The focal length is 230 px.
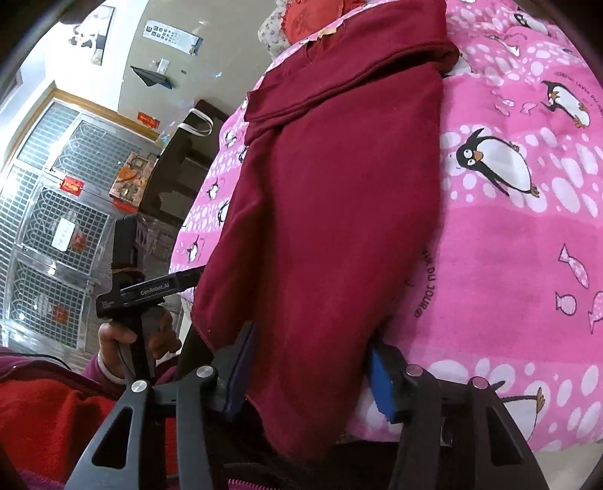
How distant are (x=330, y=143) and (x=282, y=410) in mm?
211

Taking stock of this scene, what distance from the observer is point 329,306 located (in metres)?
0.117

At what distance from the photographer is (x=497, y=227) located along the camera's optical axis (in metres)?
0.081

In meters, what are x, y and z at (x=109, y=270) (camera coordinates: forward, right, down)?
(1.719, -1.930, 0.030)

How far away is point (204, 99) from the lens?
4.786 ft

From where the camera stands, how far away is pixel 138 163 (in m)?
1.671

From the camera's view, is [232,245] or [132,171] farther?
[132,171]

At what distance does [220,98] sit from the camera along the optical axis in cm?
144.9

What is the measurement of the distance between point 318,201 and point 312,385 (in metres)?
0.125

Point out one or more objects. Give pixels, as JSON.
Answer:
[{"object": "metal-grille door", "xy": [53, 211]}]

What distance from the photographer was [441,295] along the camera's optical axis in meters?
0.095

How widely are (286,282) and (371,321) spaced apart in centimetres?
7.3

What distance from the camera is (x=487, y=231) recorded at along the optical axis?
0.277ft

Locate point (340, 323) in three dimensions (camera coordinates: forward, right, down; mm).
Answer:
(107, 18, 27)

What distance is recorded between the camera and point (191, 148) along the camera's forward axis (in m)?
2.124

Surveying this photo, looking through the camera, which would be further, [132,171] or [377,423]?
[132,171]

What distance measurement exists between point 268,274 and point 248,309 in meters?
0.030

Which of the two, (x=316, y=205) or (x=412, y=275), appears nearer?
(x=412, y=275)
